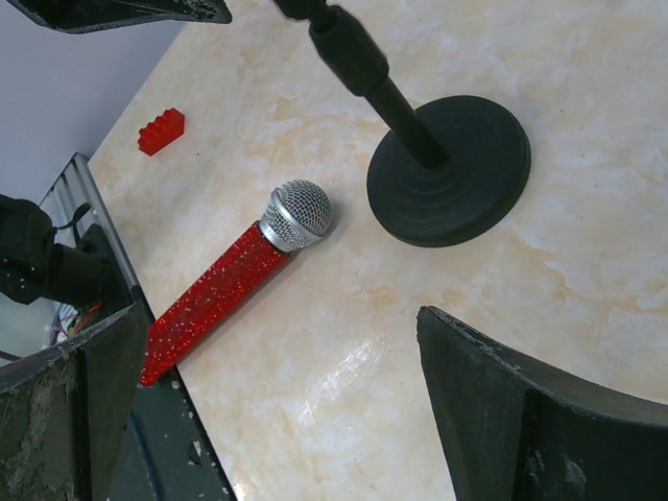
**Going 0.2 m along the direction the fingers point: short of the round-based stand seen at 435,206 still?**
no

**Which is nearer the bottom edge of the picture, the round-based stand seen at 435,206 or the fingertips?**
the fingertips

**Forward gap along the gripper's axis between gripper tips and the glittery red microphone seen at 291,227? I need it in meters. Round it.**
0.15 m

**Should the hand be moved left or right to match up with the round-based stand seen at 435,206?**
right

